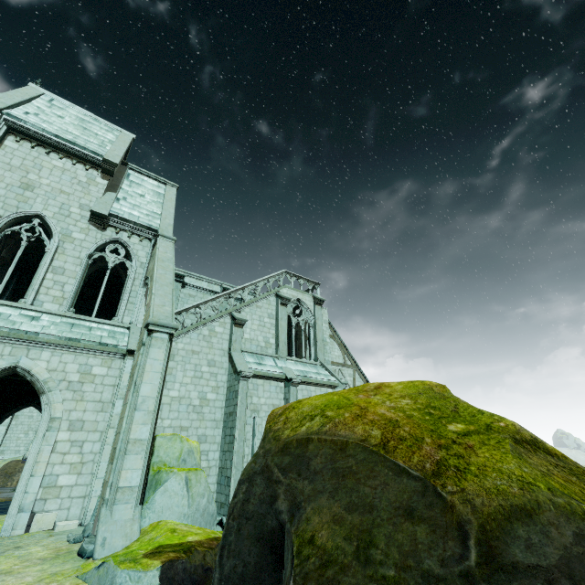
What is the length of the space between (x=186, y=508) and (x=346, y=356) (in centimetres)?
2021

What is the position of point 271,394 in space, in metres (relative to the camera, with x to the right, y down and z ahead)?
(-1.18, 5.58, 16.02)

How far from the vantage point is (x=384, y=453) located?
11.0 ft

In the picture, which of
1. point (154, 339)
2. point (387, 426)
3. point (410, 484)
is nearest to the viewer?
point (410, 484)

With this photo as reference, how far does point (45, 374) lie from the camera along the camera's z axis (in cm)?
1049

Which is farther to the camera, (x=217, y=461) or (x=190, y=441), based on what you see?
(x=217, y=461)

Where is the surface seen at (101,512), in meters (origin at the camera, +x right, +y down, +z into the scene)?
(-4.63, 5.32, 7.07)

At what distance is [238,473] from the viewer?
12922mm

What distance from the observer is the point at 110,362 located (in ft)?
38.9

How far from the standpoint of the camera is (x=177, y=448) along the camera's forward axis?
9.84m

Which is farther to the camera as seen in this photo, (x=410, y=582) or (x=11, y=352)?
(x=11, y=352)

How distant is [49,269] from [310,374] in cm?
1413

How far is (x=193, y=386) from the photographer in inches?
581

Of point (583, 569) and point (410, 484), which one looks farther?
point (410, 484)

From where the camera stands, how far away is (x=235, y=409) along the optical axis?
14.1 meters

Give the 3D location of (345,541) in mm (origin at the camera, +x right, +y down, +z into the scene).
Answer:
(499, 2367, 2779)

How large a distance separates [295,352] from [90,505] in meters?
14.8

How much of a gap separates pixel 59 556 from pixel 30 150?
16.3 metres

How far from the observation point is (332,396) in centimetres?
537

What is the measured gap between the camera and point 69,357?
11141mm

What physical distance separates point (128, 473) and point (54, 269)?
969 centimetres

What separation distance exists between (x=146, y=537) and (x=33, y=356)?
306 inches

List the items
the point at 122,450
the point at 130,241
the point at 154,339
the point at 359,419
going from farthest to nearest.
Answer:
the point at 130,241 → the point at 154,339 → the point at 122,450 → the point at 359,419
